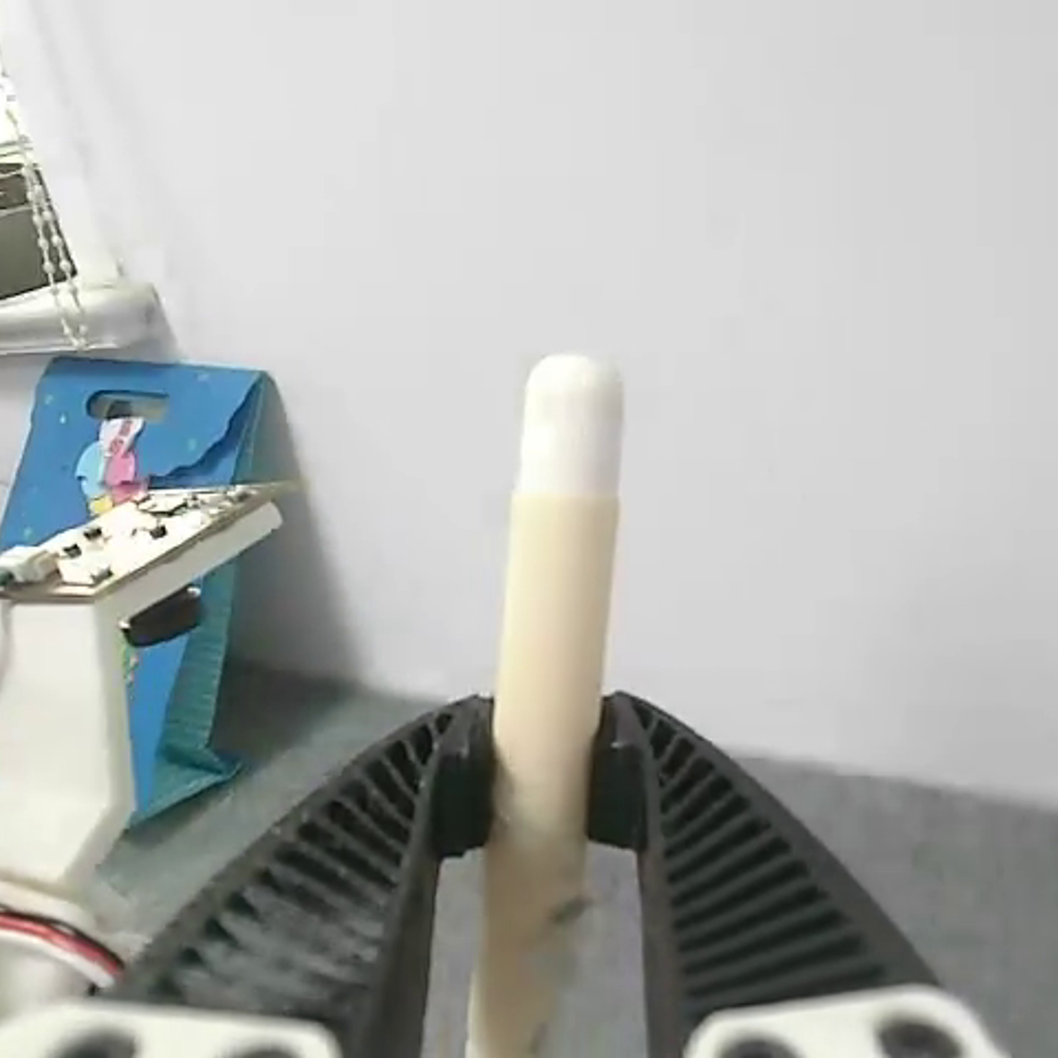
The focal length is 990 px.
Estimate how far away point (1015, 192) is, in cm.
38.2
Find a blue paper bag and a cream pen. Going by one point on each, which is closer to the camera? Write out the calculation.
Blue paper bag: pixel (190, 686), depth ≈ 56.0 cm
Cream pen: pixel (556, 554), depth ≈ 12.1 cm
Depths: 12.1 < 56.0
Closer to the camera: cream pen
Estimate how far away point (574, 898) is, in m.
0.126
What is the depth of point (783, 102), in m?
0.404
